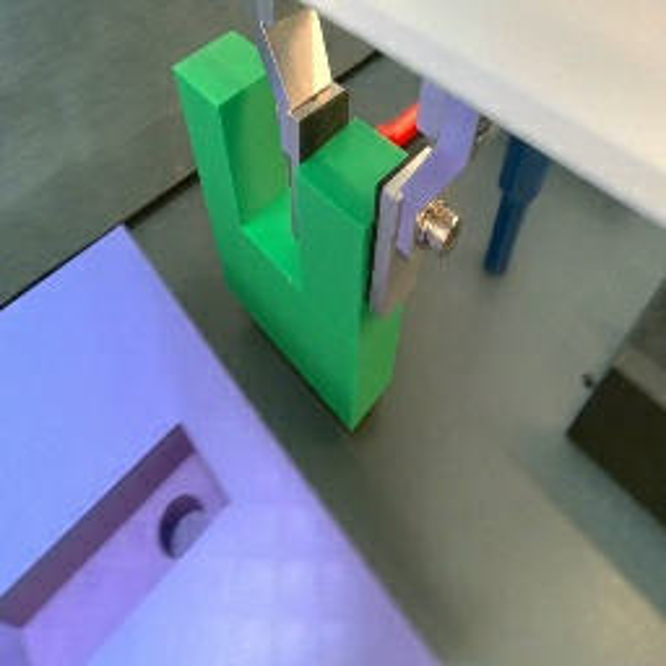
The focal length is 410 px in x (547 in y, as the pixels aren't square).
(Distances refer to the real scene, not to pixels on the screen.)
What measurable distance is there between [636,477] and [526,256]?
0.119 m

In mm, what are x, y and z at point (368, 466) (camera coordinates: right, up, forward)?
(21, -49, 204)

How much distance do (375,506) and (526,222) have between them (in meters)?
0.185

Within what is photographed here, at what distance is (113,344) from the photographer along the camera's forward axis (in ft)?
0.581

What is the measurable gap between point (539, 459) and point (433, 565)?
6.9 centimetres

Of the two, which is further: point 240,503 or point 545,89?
point 240,503

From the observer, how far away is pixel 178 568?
0.134 meters

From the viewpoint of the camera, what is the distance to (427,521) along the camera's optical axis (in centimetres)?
19.0

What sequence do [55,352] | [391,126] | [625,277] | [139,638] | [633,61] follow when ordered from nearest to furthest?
[633,61] < [139,638] < [55,352] < [625,277] < [391,126]

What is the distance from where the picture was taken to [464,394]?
0.721 feet

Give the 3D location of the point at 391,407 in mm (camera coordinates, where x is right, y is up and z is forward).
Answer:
(36, -29, 218)

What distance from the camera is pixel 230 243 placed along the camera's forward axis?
206mm

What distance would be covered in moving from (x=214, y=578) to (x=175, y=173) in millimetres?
241

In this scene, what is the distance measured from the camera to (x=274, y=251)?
18.1 centimetres

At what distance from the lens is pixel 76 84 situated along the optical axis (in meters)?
0.270

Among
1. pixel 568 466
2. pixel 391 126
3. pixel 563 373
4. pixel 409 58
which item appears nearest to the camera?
pixel 409 58

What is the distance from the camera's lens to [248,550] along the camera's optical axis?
5.32 inches

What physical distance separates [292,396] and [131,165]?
0.588 feet

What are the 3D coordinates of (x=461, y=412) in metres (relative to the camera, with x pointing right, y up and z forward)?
(0.072, -0.030, 0.215)

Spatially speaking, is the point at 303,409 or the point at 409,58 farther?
the point at 303,409

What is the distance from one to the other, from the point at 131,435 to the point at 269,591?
2.80 inches

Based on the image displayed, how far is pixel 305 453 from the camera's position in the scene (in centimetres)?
20.9

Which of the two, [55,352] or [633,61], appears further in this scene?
[55,352]
